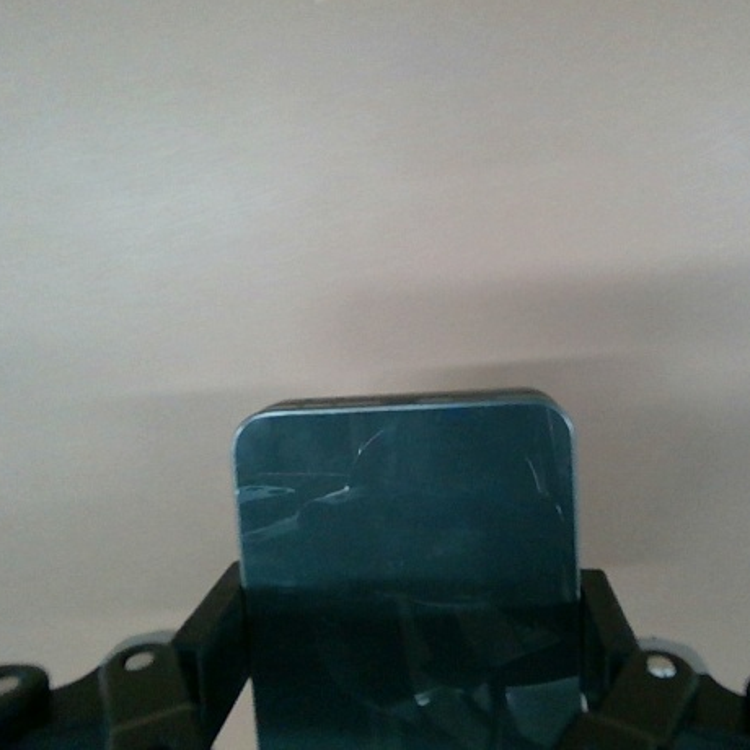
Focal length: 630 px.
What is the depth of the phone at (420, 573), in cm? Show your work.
Physical span ≈ 7.2 cm
Endpoints: (243, 581), (577, 567)
Apparent span = √((577 - 243)² + (581 - 567)²) = 334 px
Distance from the camera = focal length × physical span / apparent span = 630 × 7.2 / 334 = 13.6 cm
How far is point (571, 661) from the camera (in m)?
0.135
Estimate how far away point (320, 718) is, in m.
0.135
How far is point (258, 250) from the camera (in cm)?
23.3
